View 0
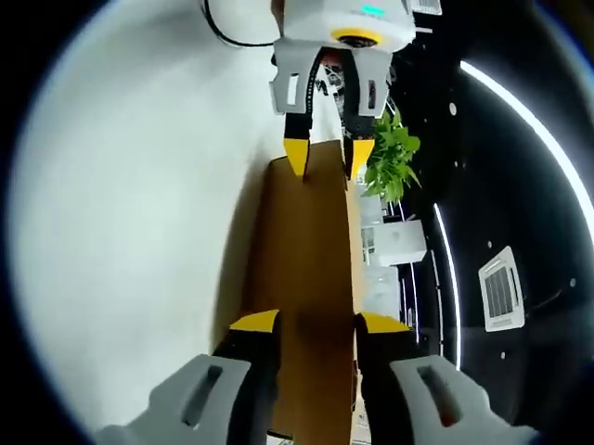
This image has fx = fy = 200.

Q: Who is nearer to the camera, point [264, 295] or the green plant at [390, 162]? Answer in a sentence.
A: In this photo, of point [264, 295] and the green plant at [390, 162], the one closer to the camera is point [264, 295].
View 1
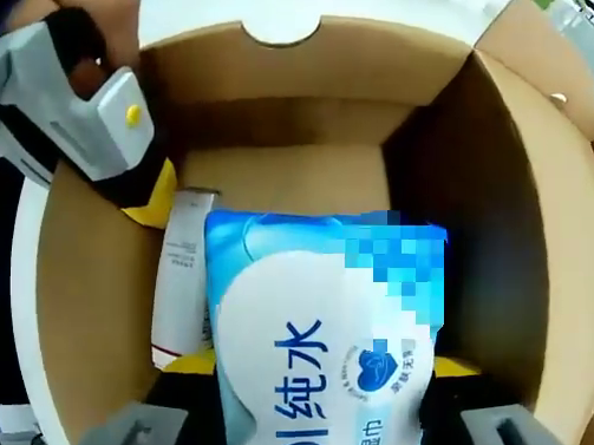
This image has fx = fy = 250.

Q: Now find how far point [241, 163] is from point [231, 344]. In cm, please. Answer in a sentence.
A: Point [241, 163] lies at a distance from point [231, 344] of about 11.1 centimetres.
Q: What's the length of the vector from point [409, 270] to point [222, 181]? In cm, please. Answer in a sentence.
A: The segment joining point [409, 270] and point [222, 181] has a length of 11.7 centimetres.
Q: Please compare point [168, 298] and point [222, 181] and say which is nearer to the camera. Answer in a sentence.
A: Checking point [168, 298] against point [222, 181], the one with less depth is point [168, 298].
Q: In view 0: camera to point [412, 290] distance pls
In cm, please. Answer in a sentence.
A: Relative to the camera, point [412, 290] sits at a depth of 494.2 centimetres.
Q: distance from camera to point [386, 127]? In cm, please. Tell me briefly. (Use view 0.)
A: In camera coordinates, point [386, 127] has a depth of 59.4 centimetres.
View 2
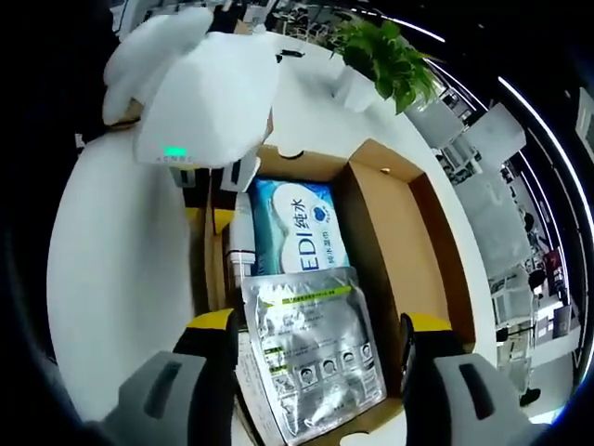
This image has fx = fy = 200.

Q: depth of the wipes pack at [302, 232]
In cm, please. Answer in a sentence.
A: The photo places the wipes pack at [302, 232] at a depth of 18.9 centimetres.
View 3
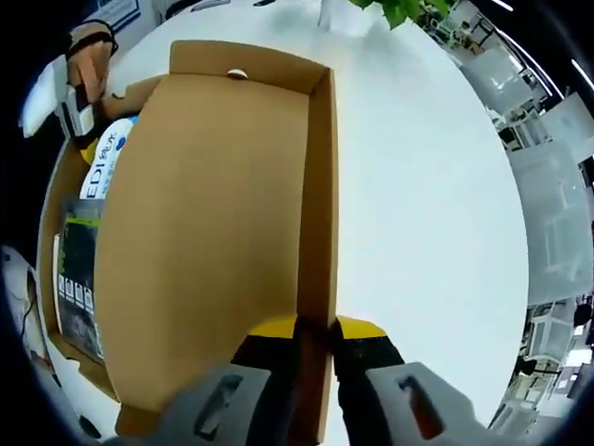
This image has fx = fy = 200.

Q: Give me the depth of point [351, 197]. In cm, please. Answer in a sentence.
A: From where the picture was taken, point [351, 197] is about 21.1 centimetres away.
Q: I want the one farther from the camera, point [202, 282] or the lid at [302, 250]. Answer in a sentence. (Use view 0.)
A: Measured from the camera, the farther of point [202, 282] and the lid at [302, 250] is the lid at [302, 250].
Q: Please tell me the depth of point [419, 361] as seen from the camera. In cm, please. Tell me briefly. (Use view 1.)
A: Point [419, 361] sits 6.9 centimetres from the camera.
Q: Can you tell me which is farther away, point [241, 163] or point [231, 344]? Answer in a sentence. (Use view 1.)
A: Depth comparison of point [241, 163] and point [231, 344]: the farther is point [241, 163].
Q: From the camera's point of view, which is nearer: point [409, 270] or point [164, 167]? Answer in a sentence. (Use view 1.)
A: From the camera's viewpoint, the closer of point [409, 270] and point [164, 167] is point [409, 270].
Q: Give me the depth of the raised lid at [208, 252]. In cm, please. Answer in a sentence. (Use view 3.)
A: The raised lid at [208, 252] has a depth from the camera of 13.2 centimetres.
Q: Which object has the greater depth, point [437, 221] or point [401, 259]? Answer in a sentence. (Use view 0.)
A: Between point [437, 221] and point [401, 259], the one lying at greater depth is point [401, 259].
